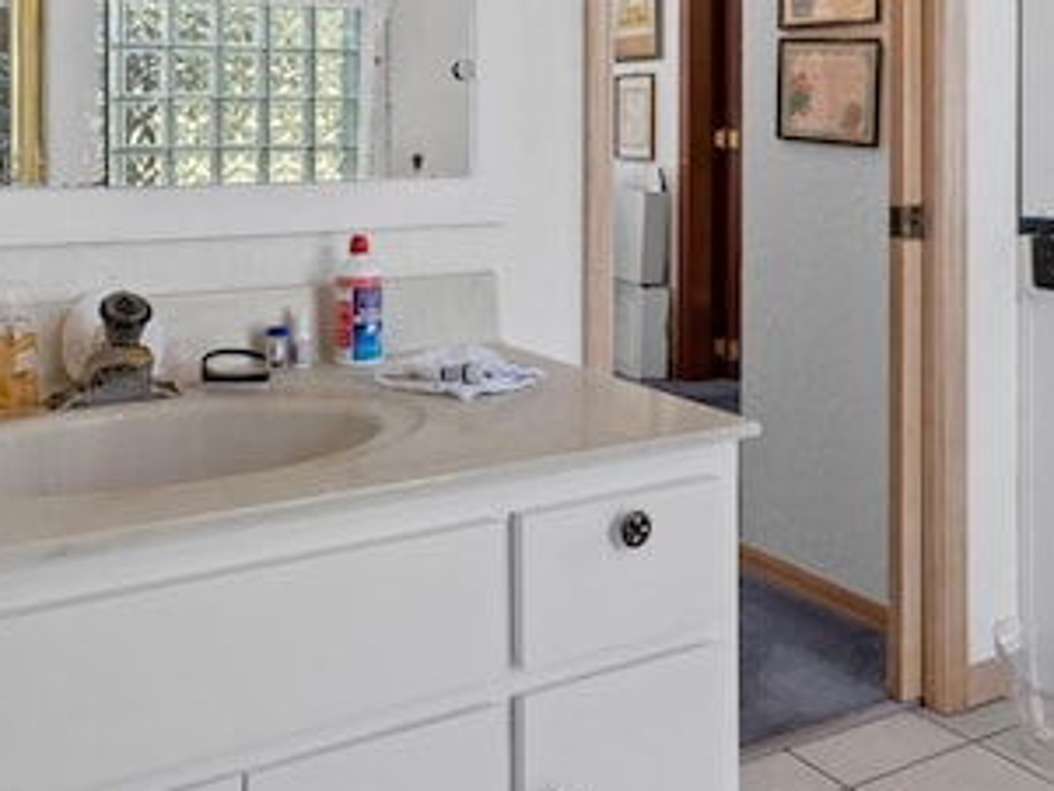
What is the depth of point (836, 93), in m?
2.889
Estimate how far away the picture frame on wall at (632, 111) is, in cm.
576.2
